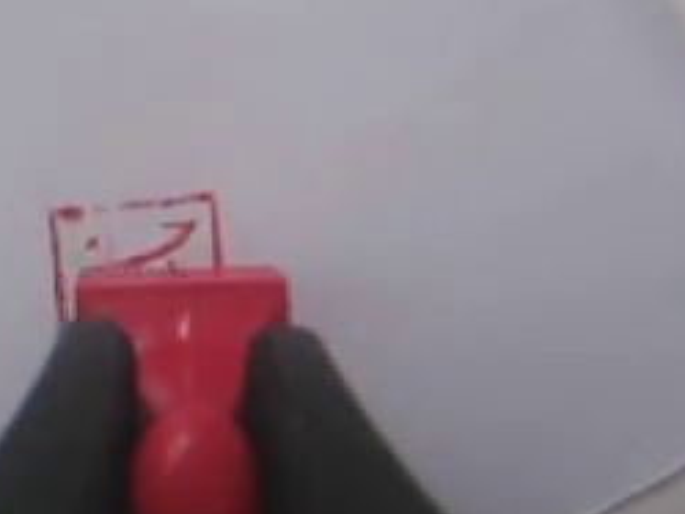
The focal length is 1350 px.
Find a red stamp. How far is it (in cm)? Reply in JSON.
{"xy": [144, 232], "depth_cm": 15.5}
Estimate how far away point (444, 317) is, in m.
0.158
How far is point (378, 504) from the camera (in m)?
0.091
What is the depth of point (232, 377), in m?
0.116
